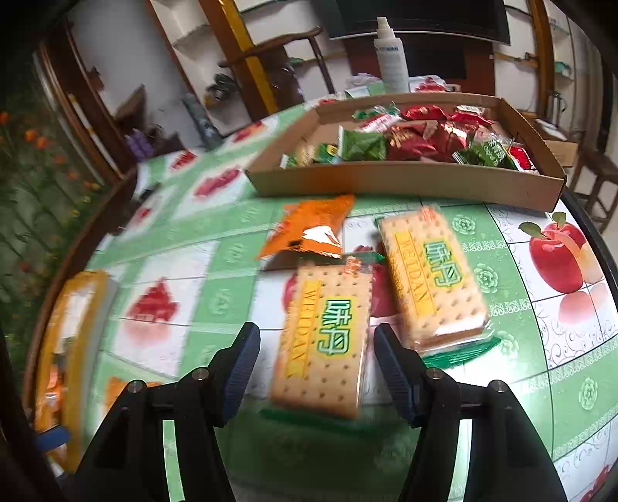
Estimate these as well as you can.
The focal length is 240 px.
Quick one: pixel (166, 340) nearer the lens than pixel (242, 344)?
No
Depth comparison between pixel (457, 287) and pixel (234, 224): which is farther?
Pixel (234, 224)
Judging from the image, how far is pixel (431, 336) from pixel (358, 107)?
Approximately 0.336 metres
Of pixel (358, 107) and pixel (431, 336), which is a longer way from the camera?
Pixel (358, 107)
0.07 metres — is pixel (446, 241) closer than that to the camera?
No
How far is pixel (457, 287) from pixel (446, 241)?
Approximately 0.031 metres
